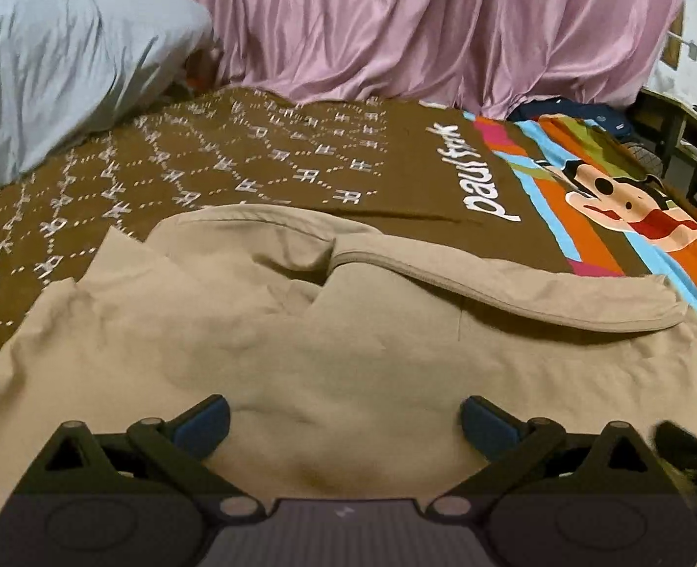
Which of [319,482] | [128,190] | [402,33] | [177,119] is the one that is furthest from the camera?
[402,33]

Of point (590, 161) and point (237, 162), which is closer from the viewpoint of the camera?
point (237, 162)

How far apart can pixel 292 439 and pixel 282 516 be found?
0.080 meters

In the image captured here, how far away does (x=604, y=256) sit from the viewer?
0.373 meters

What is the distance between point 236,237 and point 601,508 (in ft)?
0.845

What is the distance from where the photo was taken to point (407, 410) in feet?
0.461

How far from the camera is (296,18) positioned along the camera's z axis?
85.7cm

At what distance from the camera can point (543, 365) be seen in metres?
0.166

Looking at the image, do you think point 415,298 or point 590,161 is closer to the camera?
point 415,298

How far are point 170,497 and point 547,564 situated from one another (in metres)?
0.066

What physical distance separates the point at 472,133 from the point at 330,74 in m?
0.365

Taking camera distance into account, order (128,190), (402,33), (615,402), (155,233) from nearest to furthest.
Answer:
(615,402)
(155,233)
(128,190)
(402,33)

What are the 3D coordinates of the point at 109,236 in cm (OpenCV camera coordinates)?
(-18.2, -3.9, 23.4)

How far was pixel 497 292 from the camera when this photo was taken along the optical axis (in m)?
0.180

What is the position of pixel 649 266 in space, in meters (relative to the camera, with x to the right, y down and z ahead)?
(0.409, -0.033, 0.369)

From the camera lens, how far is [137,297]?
197 millimetres

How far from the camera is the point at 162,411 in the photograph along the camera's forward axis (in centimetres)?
13.9

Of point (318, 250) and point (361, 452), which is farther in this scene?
point (318, 250)

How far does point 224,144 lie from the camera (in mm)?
487

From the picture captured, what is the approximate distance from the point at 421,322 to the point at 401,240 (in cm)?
4.9

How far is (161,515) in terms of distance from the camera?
0.157 ft

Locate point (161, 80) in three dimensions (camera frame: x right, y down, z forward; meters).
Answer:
(-0.411, -0.461, 0.642)

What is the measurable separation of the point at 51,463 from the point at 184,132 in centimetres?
58.3
